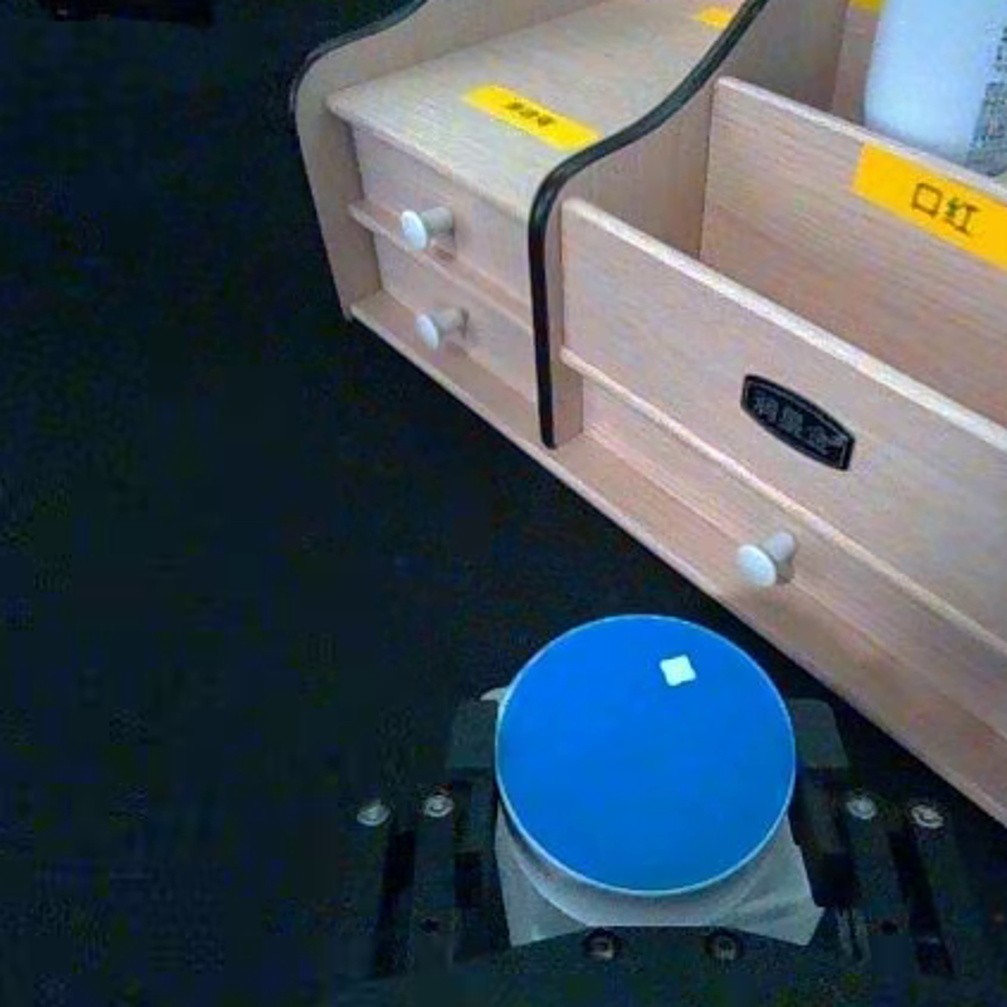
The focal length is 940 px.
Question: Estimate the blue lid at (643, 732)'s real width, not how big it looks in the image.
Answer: 4.5 centimeters

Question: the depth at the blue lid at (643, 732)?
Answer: 14.5 centimeters

